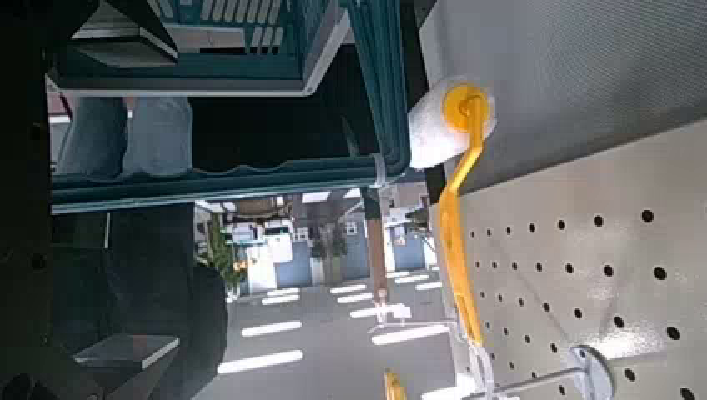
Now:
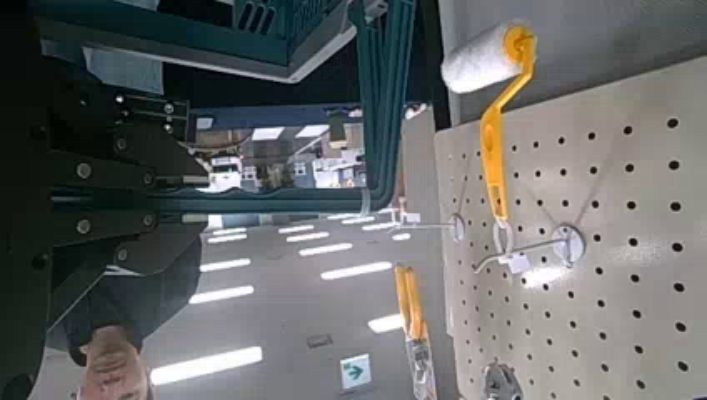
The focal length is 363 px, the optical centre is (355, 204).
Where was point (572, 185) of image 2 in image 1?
[584, 288]
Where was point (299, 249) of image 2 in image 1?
[350, 310]
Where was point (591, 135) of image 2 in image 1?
[597, 220]
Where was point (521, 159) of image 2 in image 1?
[518, 244]
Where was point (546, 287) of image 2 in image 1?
out of view
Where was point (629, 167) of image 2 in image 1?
[659, 272]
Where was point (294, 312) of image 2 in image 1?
[344, 381]
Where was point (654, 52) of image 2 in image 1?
[675, 100]
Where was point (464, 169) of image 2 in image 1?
hidden
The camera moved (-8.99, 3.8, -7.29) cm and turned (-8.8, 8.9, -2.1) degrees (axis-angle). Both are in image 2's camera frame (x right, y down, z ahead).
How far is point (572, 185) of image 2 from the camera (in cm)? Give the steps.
In image 1: (584, 288)
Lens distortion: small
Corrected for the turn = (584, 288) rotated by (8.8, -8.9, 2.1) degrees = (506, 233)
Parallax in x = 506 - 572 = -66 px
Pixels from centre = 506 - 355 = 151 px
Depth = (focal length * move right - pixels from centre * move ahead) / parallax = (363 * (-8.99) - 151 * (-7.29)) / (-66) = (-3263.37 - (-1100.79)) / (-66) = -2162.58 / (-66) = 32.8 cm
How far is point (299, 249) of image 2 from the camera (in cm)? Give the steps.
In image 1: (350, 310)
Lens distortion: small
Corrected for the turn = (350, 310) rotated by (8.8, -8.9, 2.1) degrees = (291, 251)
Parallax in x = 291 - 299 = -8 px, too small to triangulate
Estimated depth ≈ 456.0 cm
